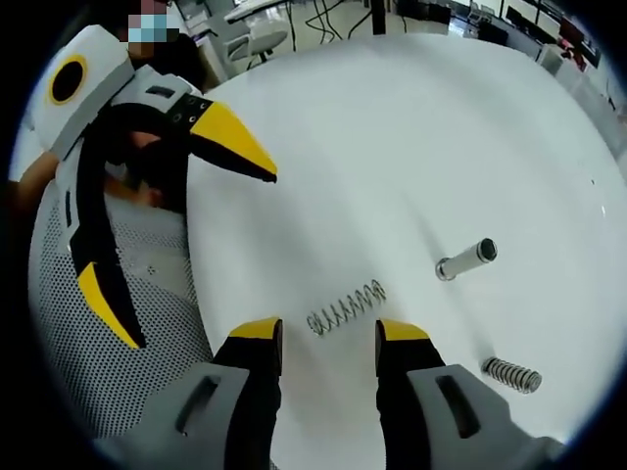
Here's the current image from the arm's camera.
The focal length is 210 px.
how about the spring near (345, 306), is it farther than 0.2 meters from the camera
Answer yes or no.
No
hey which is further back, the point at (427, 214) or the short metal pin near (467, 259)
point at (427, 214)
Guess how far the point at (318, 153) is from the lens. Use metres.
0.177
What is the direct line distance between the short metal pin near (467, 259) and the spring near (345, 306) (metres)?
0.081
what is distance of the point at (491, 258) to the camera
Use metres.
0.070
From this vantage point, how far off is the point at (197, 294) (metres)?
0.152
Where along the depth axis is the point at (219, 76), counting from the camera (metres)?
1.417
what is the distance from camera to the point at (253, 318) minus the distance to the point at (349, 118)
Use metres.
-0.049
